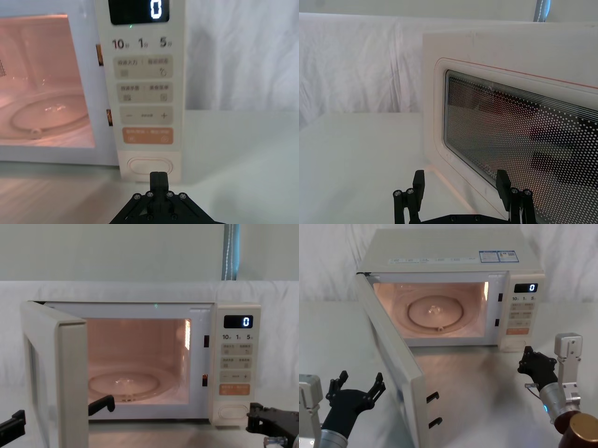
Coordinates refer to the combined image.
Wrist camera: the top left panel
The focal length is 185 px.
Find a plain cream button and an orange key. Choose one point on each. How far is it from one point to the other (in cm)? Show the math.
Plain cream button: at (150, 165), depth ~ 23.5 cm
Orange key: at (147, 136), depth ~ 21.5 cm
Gap in the image plane ~ 4.1 cm
Depth gap = 23.5 - 21.5 = 2.0 cm
Straight-line distance = sqrt(gap in the image plane**2 + depth gap**2) = sqrt(4.1**2 + 2.0**2) = 4.6 cm
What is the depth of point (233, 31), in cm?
46.2
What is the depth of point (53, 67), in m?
0.512
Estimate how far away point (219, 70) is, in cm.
50.9
